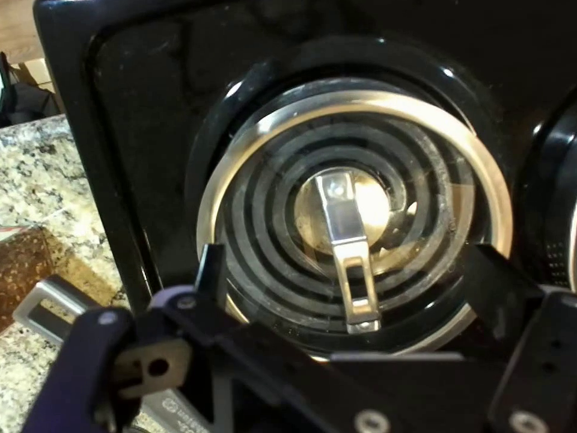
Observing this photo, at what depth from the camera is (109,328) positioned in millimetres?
100

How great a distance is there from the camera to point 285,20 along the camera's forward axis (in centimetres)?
23.7

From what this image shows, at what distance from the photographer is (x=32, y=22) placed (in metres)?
1.08

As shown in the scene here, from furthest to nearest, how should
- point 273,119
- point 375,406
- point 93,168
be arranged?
point 93,168 → point 273,119 → point 375,406

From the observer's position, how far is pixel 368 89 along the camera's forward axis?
0.759 ft

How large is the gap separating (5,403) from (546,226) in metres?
0.44

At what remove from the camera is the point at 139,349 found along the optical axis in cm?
10.8

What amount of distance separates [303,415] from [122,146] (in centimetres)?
22.1

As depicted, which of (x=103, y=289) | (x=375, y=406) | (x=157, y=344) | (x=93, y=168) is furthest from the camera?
(x=103, y=289)

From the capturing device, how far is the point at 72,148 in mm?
313

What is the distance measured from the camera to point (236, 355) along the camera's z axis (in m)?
0.09

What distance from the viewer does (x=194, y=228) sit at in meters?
0.27

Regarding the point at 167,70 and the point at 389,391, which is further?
the point at 167,70

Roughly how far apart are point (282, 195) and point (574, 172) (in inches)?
5.97

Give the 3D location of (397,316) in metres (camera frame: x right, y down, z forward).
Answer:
(0.066, 0.061, 0.272)

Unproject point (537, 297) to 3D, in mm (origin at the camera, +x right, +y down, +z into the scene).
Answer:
(70, 23, 128)

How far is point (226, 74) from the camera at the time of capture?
244 mm

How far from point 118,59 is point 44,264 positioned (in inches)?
6.83

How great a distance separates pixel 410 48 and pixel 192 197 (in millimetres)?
146

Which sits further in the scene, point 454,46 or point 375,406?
point 454,46

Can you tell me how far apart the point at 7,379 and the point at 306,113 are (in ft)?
1.15

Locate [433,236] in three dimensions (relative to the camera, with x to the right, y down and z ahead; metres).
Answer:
(0.081, 0.011, 0.253)

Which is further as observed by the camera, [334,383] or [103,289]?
[103,289]
